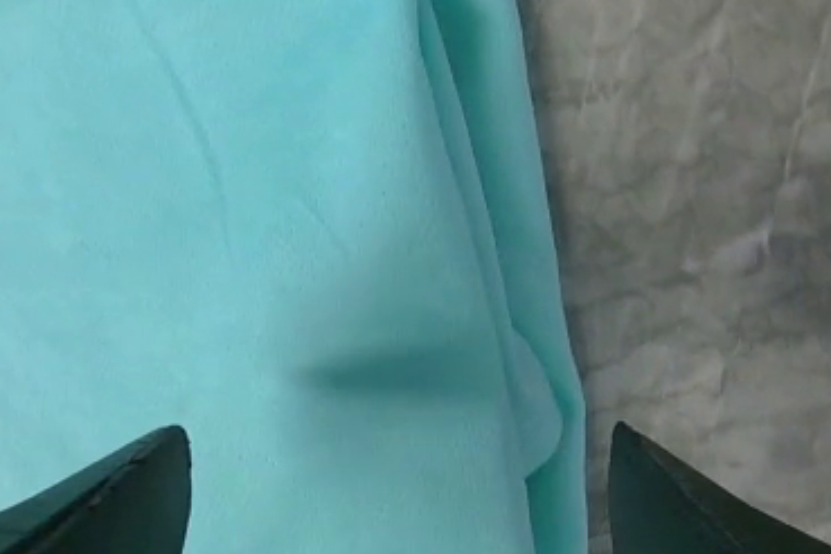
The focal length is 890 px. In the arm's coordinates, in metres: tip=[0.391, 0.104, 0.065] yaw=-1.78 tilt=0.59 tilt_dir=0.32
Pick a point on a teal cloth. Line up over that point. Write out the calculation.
Teal cloth: at (109, 120)
Spot straight below the gripper: (440, 394)
Offset right in the picture: about -0.073 m
Offset up in the picture: about 0.049 m
Picture right, in the arm's axes = (cos(yaw), sin(yaw)) = (cos(-1.78), sin(-1.78)) = (-0.208, -0.978)
Picture up, in the arm's axes = (-sin(yaw), cos(yaw)) = (0.978, -0.208)
Move = offset right * picture right + offset up * picture up = -0.073 * (-0.208, -0.978) + 0.049 * (0.978, -0.208) = (0.063, 0.061) m
Goal = tip + move = (0.391, 0.104) + (0.063, 0.061) = (0.454, 0.165) m
Distance to move = sqrt(0.063^2 + 0.061^2) = 0.088 m
Lined up to begin with (within 0.02 m)? 0.088 >= 0.02, so no
